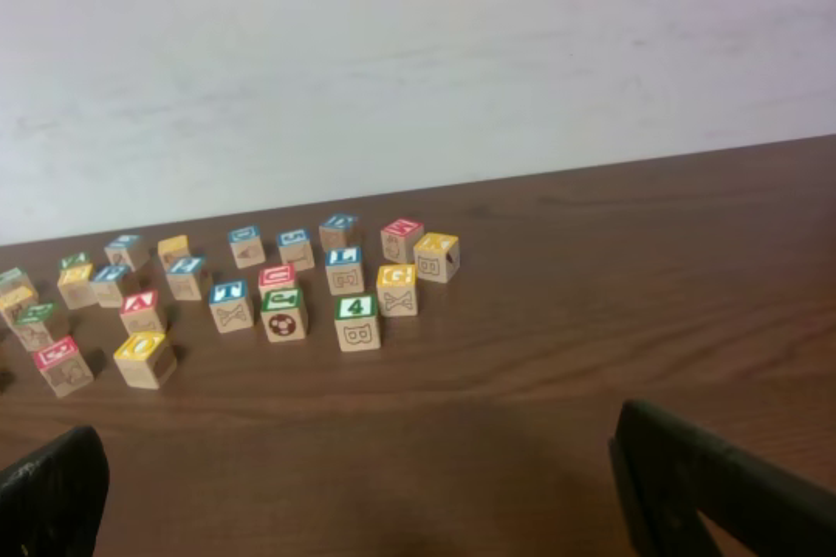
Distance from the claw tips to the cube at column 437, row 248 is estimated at thirty-four centimetres.
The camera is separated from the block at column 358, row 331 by thirty-seven centimetres.
